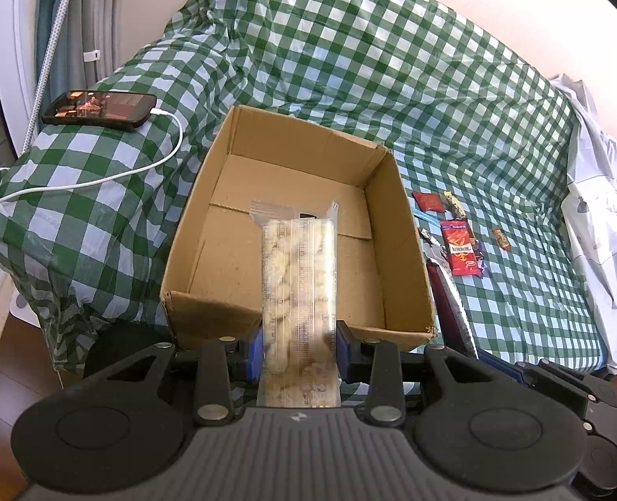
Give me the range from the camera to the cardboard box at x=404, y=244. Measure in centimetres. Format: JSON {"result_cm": 39.4}
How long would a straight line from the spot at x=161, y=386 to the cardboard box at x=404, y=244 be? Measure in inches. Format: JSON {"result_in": 14.7}
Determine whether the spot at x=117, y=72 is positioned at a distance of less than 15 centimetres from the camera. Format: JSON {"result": false}
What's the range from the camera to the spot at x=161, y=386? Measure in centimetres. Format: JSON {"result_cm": 6.6}
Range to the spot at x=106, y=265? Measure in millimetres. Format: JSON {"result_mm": 248}
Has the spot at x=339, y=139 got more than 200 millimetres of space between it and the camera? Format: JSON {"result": true}
